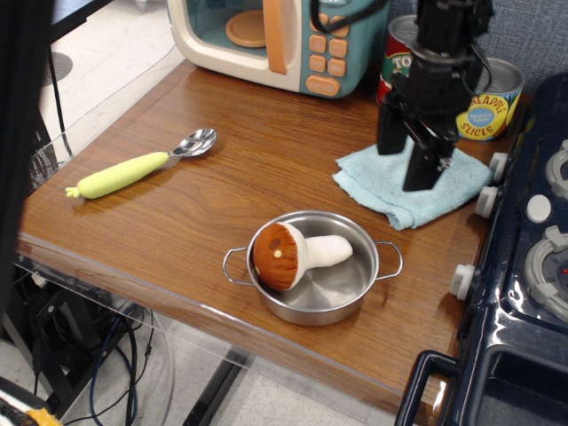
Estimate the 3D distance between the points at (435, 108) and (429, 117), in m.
0.014
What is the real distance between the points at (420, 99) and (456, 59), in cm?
3.9
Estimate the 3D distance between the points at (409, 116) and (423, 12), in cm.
8.7
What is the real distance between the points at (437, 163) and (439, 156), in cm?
0.6
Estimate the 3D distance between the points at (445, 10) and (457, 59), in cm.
3.5
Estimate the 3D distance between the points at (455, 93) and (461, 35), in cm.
4.6
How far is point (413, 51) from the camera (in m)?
0.393
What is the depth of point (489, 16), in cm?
38.8
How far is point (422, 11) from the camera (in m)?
0.392
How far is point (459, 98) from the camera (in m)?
0.415
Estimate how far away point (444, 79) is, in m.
0.400
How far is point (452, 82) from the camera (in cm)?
40.4
